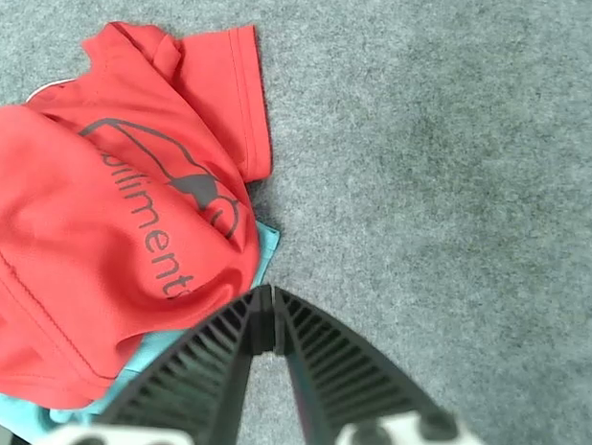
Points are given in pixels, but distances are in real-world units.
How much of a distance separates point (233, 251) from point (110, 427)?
139 mm

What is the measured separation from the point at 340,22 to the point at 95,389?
0.755 feet

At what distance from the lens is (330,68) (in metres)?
0.256

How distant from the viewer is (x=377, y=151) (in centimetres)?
25.8

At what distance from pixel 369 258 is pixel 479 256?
0.064m

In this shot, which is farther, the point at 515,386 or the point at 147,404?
the point at 515,386

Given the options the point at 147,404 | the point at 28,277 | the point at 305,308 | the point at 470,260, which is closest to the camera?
the point at 147,404

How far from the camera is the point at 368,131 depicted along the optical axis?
0.844ft

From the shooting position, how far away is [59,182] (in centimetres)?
20.4

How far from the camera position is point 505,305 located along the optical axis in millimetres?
262

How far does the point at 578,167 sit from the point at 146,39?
256 millimetres

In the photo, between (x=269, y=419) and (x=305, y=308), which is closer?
(x=305, y=308)

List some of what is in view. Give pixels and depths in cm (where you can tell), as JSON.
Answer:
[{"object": "teal shirt", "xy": [166, 343]}, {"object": "red shirt", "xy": [108, 185], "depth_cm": 20.4}]

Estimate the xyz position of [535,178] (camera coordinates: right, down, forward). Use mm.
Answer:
(138, -25, 255)

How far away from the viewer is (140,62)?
0.235 meters

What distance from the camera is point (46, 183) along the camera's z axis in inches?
7.99

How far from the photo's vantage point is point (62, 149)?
8.10 inches

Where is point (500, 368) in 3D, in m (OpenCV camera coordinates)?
(0.123, 0.088, 0.266)
